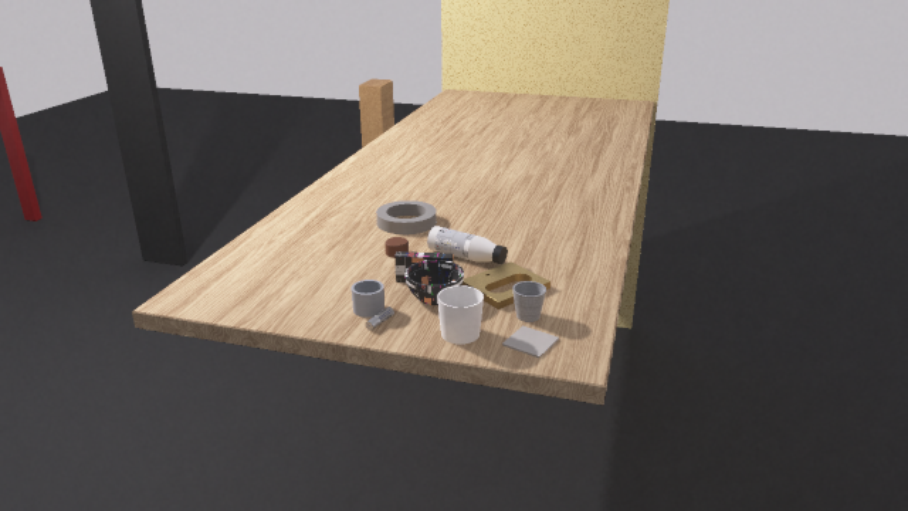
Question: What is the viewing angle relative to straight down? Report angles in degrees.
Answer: ~65 deg

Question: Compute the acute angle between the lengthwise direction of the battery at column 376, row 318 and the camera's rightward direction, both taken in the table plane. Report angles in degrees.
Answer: ~59 deg

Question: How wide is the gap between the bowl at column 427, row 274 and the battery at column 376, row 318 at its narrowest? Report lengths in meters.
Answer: ~0.043 m

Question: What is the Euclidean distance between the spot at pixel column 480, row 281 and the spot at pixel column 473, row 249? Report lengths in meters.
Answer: ~0.088 m

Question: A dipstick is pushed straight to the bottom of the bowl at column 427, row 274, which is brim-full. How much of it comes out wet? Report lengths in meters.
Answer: ~0.038 m

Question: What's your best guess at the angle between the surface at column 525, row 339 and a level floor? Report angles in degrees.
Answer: ~0 deg

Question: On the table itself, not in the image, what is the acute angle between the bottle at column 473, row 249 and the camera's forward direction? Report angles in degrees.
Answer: ~58 deg

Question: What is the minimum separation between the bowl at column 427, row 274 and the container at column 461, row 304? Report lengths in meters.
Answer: ~0.040 m

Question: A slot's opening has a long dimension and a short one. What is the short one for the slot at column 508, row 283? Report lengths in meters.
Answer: ~0.035 m

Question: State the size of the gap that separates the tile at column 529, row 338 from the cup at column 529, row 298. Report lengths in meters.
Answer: ~0.016 m

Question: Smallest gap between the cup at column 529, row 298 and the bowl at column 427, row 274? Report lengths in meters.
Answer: ~0.081 m

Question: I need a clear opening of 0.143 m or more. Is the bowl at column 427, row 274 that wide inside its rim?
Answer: No

